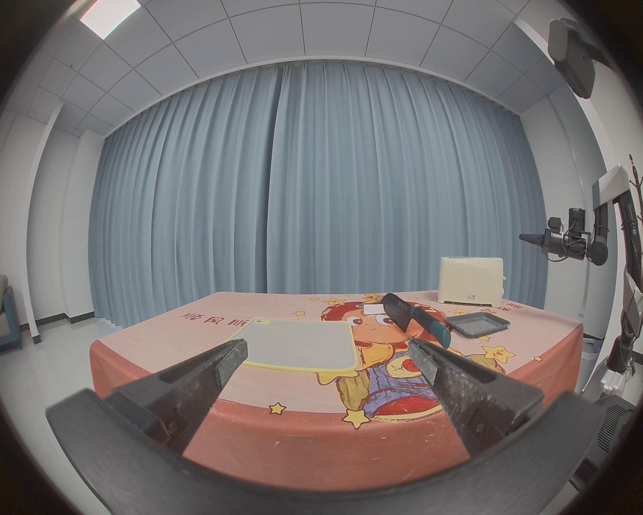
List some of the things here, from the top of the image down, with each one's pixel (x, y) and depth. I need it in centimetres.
1. cream toaster: [475, 280], 45.3 cm
2. white cutting board: [312, 346], 31.0 cm

